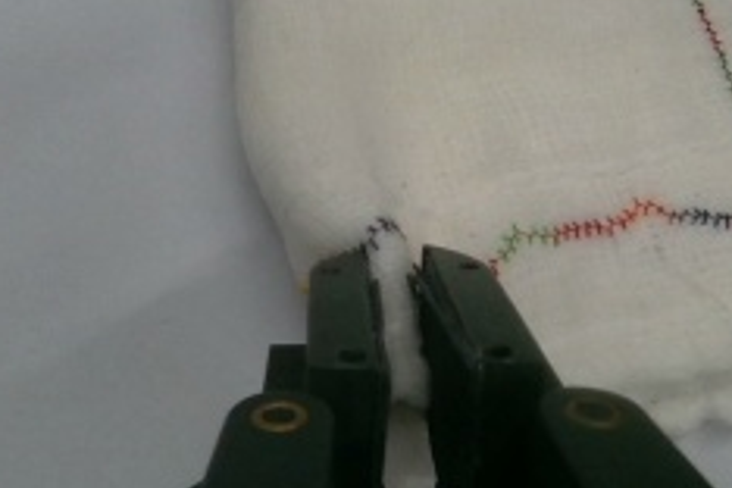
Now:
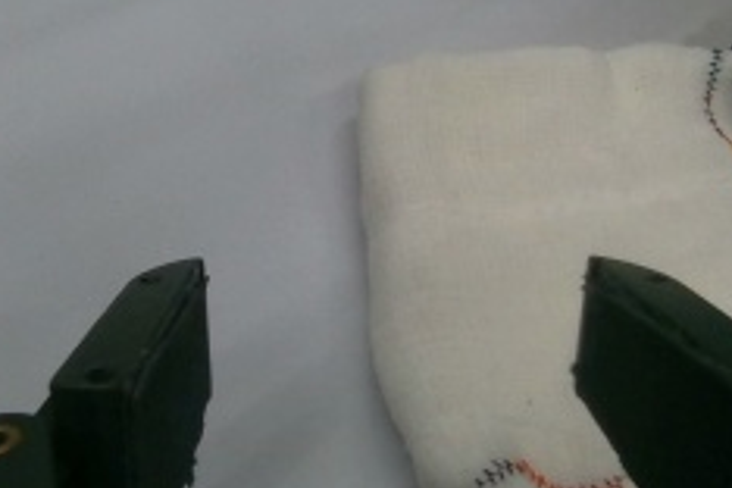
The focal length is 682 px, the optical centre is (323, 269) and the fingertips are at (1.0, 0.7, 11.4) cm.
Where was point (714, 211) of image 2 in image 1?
out of view
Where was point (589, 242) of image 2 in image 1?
[482, 21]
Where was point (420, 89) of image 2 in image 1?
out of view
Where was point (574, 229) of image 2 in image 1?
[466, 6]
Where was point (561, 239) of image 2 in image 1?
[450, 16]
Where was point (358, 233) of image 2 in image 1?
[227, 15]
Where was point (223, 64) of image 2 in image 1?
out of view
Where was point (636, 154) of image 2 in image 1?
out of view
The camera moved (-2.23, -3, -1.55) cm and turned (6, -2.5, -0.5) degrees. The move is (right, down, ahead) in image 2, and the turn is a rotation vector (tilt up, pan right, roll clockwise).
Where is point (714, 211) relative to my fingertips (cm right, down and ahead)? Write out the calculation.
Same point in image 1: out of view, so can't triangulate
Estimated depth ≈ 17.4 cm
Right of the camera = (x − centre x) × depth / focal length = (714 − 323) × 17.4 / 682 = 10.0 cm
Down from the camera = (y − centre y) × depth / focal length = (211 − 269) × 17.4 / 682 = -1.5 cm
From the fingertips = (right, down, depth) − fingertips = (10.0, -1.5, 17.4) − (1.0, 0.7, 11.4) = (9.0, -2.2, 6.0) cm
Is that point where the fingertips would close? no
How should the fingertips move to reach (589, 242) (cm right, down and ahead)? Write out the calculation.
Same point in image 1: (482, 21)
Lens distortion: small
With the camera's turn undone = (482, 21) rotated by (-6, 2.5, 0.5) degrees = (510, 98)
Parallax in y = 98 − 242 = -144 px
Pixels from centre = 98 − 269 = -171 px
Depth = (focal length × move down − pixels from centre × move ahead) / parallax = (682 × (-3) − (-171) × (-1.55)) / (-144) = (-2046 − 265.05) / (-144) = -2311.05 / (-144) = 16.0 cm
Right of the camera = (x − centre x) × depth / focal length = (589 − 323) × 16.0 / 682 = 6.2 cm
Down from the camera = (y − centre y) × depth / focal length = (242 − 269) × 16.0 / 682 = -0.6 cm
From the fingertips = (right, down, depth) − fingertips = (6.2, -0.6, 16.0) − (1.0, 0.7, 11.4) = (5.2, -1.3, 4.6) cm
Is that point where the fingertips would close? no
